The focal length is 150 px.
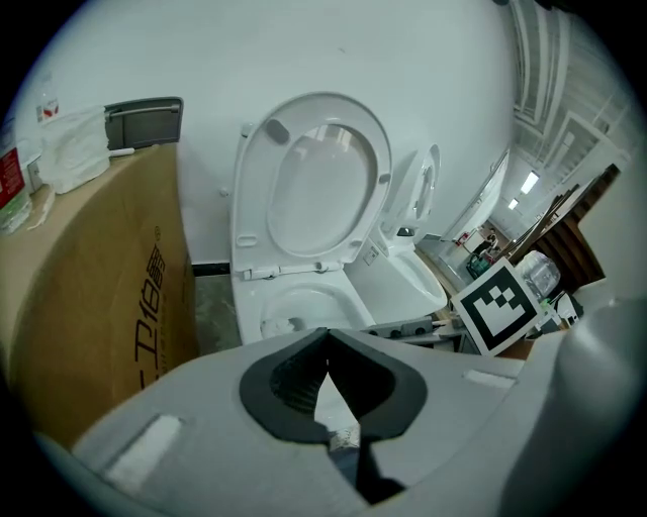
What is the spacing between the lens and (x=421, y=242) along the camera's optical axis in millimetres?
1804

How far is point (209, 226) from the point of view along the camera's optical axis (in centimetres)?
51.6

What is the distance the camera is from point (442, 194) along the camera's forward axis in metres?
1.204

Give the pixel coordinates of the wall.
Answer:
[303,49]

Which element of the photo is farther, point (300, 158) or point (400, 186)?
point (400, 186)

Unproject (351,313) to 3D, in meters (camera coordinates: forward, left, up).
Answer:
(0.452, -0.080, -0.180)

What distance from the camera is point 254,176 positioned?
20.7cm

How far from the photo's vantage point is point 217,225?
20.99 inches

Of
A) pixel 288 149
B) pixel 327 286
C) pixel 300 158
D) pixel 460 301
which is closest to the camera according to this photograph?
pixel 460 301

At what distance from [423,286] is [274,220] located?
3.118 feet

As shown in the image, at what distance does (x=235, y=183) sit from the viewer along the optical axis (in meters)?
0.201

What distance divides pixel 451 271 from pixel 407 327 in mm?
2059

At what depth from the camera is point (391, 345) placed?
7.7cm

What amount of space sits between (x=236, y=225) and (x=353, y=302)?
37.7cm

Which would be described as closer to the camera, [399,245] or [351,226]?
[351,226]

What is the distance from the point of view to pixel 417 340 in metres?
0.133

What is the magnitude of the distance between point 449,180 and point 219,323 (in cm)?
195.1

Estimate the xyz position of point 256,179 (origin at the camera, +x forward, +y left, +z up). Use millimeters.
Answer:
(211, 108, 119)
